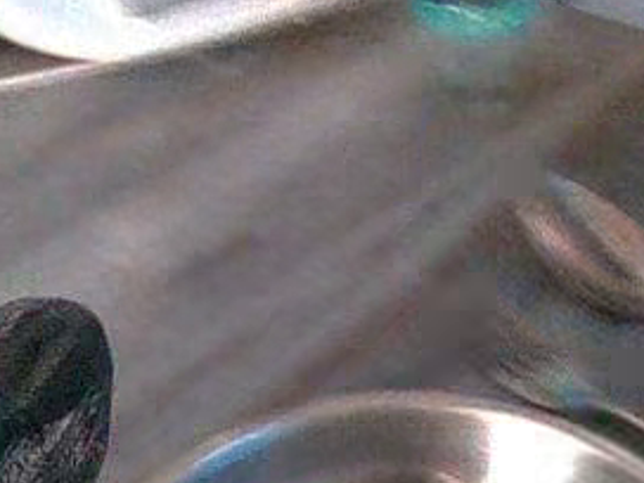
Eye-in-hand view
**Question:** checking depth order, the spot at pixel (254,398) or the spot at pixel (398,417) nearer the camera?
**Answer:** the spot at pixel (398,417)

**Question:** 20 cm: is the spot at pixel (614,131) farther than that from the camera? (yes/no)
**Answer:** yes

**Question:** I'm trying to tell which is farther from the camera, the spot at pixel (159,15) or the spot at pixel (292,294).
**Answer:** the spot at pixel (159,15)

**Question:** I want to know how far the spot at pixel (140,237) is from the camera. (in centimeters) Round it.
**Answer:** 37 cm

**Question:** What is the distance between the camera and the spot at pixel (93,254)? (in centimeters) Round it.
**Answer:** 36 cm

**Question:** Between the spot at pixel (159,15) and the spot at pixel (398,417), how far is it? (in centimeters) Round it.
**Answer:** 28 cm

